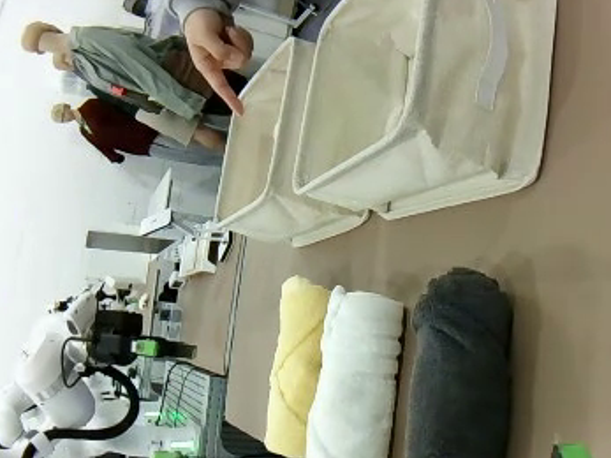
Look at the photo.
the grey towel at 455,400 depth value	18 in
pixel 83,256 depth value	199 in
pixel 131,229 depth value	207 in
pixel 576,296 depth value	17 in
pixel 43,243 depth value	194 in
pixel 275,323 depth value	42 in
